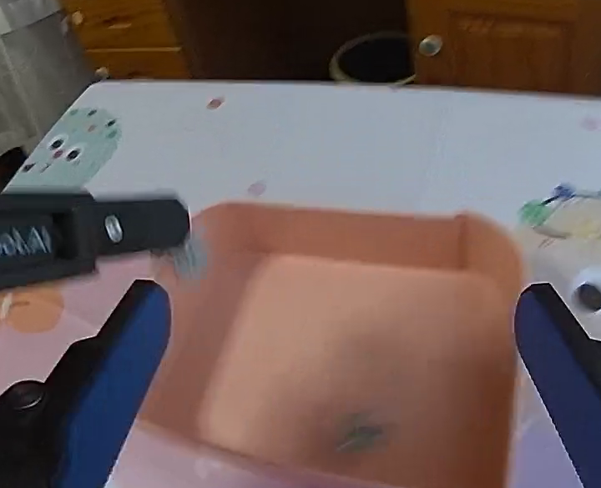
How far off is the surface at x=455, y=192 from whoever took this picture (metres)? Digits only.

0.305

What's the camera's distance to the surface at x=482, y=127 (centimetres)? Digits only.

33.2

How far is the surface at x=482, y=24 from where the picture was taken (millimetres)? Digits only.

743

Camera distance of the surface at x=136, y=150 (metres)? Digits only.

0.399

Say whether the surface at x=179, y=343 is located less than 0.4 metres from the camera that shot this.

yes

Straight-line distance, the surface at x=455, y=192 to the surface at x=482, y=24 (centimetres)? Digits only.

58.1

